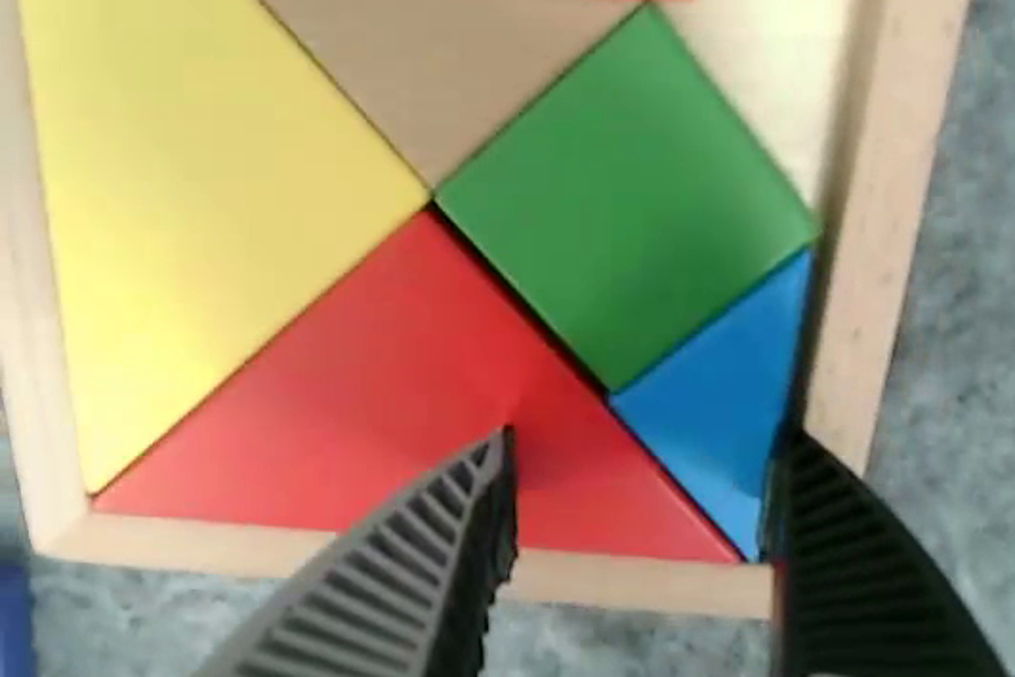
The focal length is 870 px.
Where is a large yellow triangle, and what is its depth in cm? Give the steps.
Location: (180, 199)
Edges: (44, 184), (381, 139)
Size in the image = sqrt((381 - 44)**2 + (184 - 139)**2) = 340 px
Real size ~ 4.0 cm
Depth = focal length * real size / size in the image = 870 * 4.0 / 340 = 10.2 cm
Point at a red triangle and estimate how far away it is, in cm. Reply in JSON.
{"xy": [361, 412], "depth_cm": 10.9}
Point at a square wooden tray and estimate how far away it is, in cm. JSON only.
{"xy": [895, 199], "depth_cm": 10.0}
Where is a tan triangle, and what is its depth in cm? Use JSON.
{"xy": [430, 65], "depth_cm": 9.4}
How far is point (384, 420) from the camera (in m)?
0.110
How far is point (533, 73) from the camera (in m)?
0.094
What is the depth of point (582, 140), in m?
0.096
